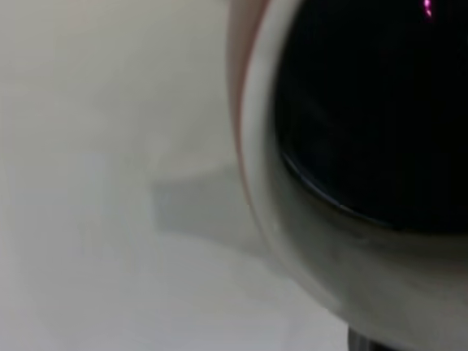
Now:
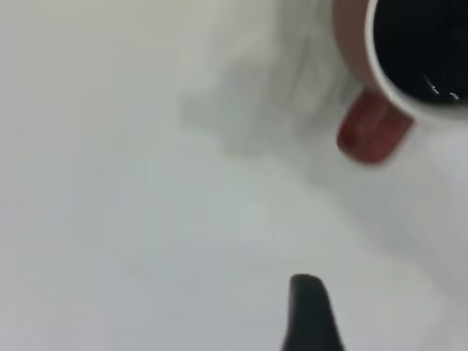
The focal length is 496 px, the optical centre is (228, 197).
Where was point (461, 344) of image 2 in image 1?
out of view
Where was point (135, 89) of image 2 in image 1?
[62, 254]
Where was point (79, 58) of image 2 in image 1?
out of view
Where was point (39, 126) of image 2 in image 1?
out of view
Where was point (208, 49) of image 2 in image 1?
[131, 165]
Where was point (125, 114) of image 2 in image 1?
[66, 287]
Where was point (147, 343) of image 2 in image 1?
out of view
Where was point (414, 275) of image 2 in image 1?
out of view
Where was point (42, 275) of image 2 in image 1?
out of view
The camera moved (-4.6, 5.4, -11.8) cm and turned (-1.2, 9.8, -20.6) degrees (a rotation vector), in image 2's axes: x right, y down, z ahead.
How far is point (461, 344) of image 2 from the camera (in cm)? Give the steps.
Match in image 1: out of view, so can't triangulate
Depth by eye ≈ 36.3 cm
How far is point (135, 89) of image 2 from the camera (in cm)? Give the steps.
Match in image 1: (62, 254)
Lens distortion: small
Without the rotation = (62, 254) rotated by (1.2, -9.8, 20.6) degrees = (-46, 165)
Parallax in x = -46 - 135 = -181 px
Pixels from centre = -46 - 228 = -274 px
Depth = (focal length × move right - pixels from centre × move ahead) / parallax = (496 × (-4.6) - (-274) × (-11.8)) / (-181) = (-2281.6 - 3233.2) / (-181) = -5514.8 / (-181) = 30.5 cm
